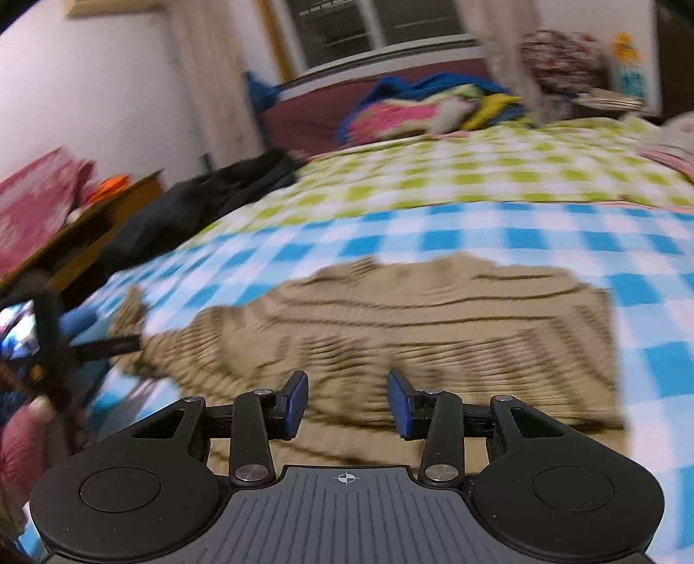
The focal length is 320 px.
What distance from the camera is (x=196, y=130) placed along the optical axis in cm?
205.4

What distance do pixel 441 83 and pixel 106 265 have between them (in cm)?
181.2

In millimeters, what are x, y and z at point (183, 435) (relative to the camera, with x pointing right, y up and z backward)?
(-39, -32, -65)

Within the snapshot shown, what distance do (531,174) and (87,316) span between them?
2.685 feet

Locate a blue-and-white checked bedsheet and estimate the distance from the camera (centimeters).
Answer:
(542, 234), 35.7 centimeters

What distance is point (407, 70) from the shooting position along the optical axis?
158.7 cm

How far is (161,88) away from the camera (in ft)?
5.517

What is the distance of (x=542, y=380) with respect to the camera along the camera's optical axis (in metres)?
0.183

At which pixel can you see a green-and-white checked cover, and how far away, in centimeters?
(477, 169), 59.6 centimeters

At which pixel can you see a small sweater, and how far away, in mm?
(434, 330), 265 mm

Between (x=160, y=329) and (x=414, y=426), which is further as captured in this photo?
(x=160, y=329)

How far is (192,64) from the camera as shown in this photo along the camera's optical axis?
5.588 ft

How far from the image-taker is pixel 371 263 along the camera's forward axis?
14.53 inches

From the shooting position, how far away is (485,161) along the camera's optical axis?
2.078ft

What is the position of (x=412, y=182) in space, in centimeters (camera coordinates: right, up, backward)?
(12.6, 23.2, -60.2)

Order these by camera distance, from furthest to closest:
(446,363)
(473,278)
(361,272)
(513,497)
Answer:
(361,272) > (473,278) > (446,363) > (513,497)

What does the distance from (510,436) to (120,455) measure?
8.9 centimetres

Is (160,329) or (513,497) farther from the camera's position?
(160,329)

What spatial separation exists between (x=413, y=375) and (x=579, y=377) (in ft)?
0.394

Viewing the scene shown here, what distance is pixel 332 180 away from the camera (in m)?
0.776
